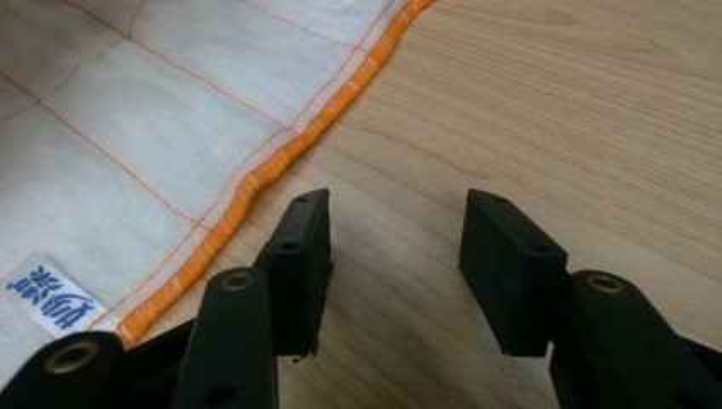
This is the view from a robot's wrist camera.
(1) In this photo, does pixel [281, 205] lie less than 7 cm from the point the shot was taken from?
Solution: No
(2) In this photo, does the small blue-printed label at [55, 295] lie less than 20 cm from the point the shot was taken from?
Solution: Yes
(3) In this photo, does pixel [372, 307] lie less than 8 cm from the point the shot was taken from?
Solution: No
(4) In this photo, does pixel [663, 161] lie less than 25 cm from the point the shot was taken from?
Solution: Yes
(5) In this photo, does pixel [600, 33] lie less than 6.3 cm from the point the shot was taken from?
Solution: No
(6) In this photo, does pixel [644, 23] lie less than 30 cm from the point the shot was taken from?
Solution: Yes
